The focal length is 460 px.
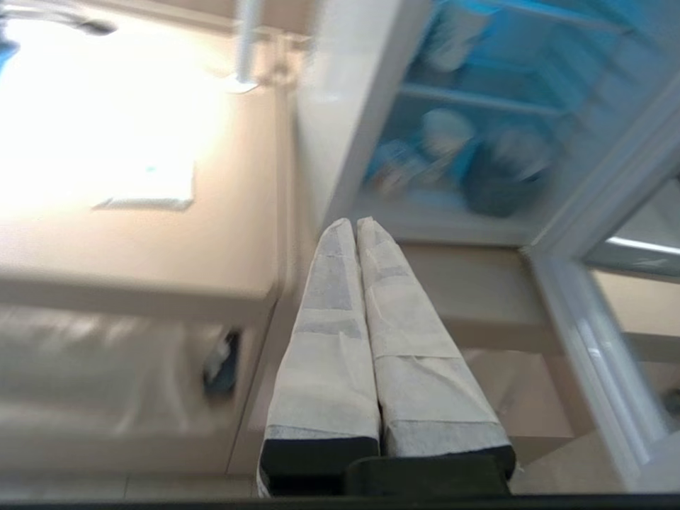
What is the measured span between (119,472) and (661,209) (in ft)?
4.567

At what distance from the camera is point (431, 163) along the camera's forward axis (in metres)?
0.712

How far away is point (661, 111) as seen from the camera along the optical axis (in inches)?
21.38

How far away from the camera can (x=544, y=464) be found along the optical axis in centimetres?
152.7

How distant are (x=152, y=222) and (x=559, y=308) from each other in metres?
0.570

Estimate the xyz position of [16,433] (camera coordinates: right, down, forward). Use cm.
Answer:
(-63.7, 35.3, 86.0)

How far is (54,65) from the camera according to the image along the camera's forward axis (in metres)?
0.757

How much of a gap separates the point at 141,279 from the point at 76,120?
32.3cm

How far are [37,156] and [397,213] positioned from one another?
20.14 inches

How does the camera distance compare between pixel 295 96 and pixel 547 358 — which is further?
pixel 547 358

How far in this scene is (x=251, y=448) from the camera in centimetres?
105.6

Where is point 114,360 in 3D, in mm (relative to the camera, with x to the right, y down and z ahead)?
(-426, 198, 838)

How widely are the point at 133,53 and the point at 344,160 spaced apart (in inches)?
21.93

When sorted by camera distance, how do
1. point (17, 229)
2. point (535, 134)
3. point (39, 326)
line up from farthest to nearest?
point (39, 326) → point (535, 134) → point (17, 229)

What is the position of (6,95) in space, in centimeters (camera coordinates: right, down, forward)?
(-51.4, -24.5, 67.9)

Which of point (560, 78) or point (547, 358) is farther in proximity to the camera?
point (547, 358)

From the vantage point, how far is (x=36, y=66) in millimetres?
744

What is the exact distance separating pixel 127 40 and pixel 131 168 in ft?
1.249

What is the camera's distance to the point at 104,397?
0.871 m

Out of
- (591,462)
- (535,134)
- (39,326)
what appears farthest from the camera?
(591,462)

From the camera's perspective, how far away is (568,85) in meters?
0.672

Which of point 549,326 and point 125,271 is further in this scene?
point 549,326

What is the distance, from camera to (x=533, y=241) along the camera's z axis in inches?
29.13
